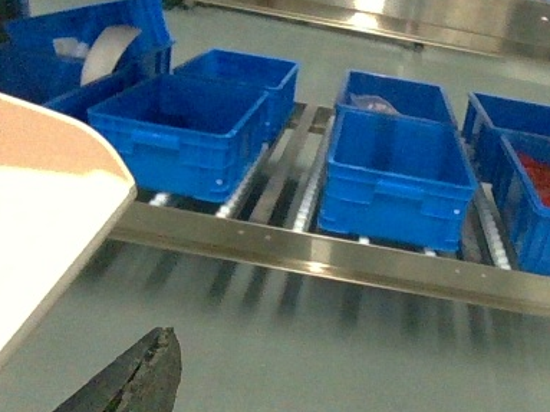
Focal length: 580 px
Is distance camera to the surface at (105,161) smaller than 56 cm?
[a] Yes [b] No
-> [a] Yes
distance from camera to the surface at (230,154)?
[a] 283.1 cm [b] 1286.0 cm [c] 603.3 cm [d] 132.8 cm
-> [d] 132.8 cm
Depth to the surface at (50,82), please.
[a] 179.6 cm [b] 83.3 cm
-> [a] 179.6 cm
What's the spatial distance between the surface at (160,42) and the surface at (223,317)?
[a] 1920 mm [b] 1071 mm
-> [b] 1071 mm
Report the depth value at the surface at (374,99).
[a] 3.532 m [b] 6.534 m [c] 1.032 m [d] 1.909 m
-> [d] 1.909 m
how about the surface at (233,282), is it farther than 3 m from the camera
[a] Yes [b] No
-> [b] No
